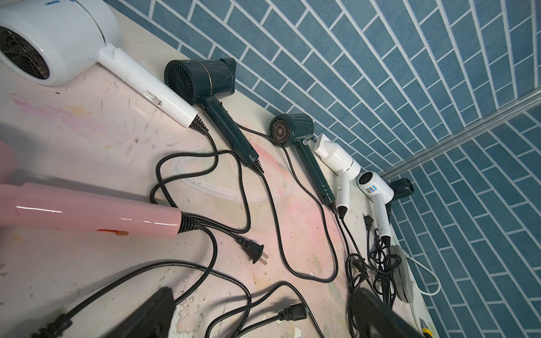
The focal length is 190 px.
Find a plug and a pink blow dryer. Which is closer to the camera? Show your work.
Plug: at (252, 248), depth ≈ 27.2 cm
Pink blow dryer: at (64, 202), depth ≈ 15.6 cm
Compare the depths: 15.6 < 27.2
Closer to the camera: pink blow dryer
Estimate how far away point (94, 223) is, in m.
0.166
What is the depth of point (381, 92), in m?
0.526
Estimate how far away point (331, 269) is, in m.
0.384
